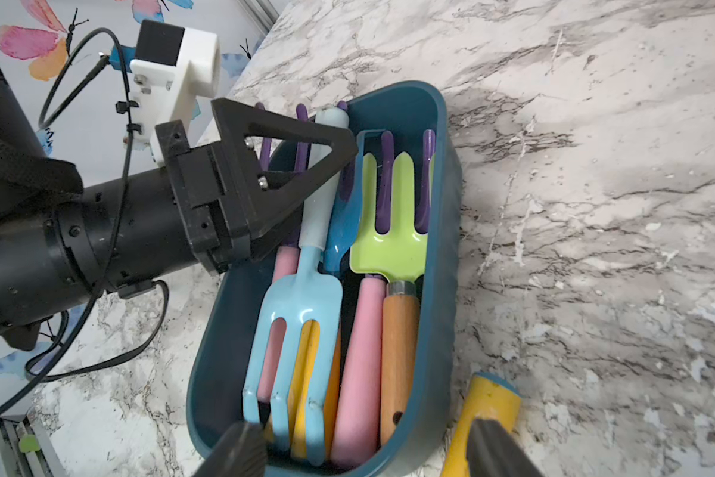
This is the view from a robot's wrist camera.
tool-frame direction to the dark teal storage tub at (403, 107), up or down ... Up.
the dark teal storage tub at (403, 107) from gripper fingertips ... 246 millimetres.
